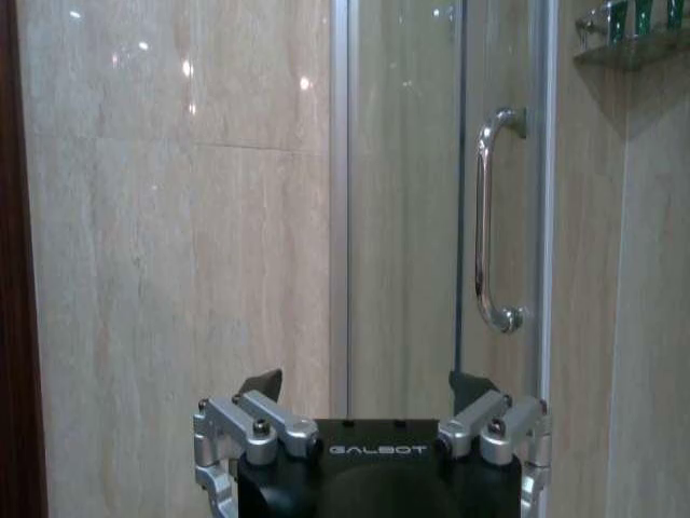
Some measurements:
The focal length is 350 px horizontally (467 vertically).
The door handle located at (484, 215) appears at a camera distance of 32cm.
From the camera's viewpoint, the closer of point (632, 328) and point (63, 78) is point (63, 78).
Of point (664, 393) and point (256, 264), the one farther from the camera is point (664, 393).
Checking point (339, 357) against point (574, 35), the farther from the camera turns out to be point (574, 35).
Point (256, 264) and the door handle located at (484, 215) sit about 47cm from each other.
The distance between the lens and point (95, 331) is 59cm.
